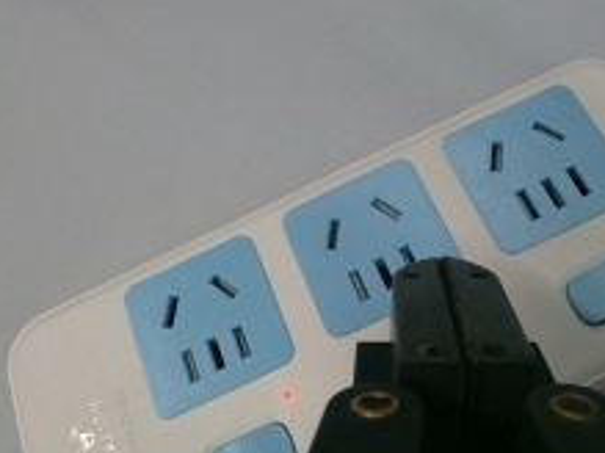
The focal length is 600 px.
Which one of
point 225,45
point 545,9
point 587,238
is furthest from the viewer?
point 225,45

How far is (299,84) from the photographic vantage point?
0.195m

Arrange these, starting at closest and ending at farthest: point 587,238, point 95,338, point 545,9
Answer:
1. point 587,238
2. point 95,338
3. point 545,9

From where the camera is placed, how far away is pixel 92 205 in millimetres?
199

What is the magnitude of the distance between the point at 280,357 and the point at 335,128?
0.265ft

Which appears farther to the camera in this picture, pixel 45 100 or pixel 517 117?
pixel 45 100

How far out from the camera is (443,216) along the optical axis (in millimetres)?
134

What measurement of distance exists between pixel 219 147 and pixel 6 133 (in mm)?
79

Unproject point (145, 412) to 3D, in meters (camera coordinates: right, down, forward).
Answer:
(-0.034, 0.041, 0.136)

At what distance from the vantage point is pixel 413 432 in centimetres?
6.2

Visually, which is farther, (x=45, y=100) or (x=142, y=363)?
(x=45, y=100)

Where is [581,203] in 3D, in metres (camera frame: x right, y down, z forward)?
(0.061, -0.005, 0.126)

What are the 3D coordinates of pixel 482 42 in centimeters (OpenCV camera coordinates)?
(5.6, -5.7, 18.3)

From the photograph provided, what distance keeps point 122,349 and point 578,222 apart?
0.351 ft

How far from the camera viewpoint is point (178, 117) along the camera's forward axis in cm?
20.3

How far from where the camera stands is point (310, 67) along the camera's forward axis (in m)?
0.197

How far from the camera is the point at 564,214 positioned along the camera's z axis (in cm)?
12.6

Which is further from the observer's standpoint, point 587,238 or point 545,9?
point 545,9

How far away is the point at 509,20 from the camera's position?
0.183 metres

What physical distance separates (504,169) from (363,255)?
38mm

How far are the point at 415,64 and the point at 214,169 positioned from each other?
7.0 centimetres

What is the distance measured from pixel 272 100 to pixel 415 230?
0.082 m

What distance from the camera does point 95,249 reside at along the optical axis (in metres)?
0.192
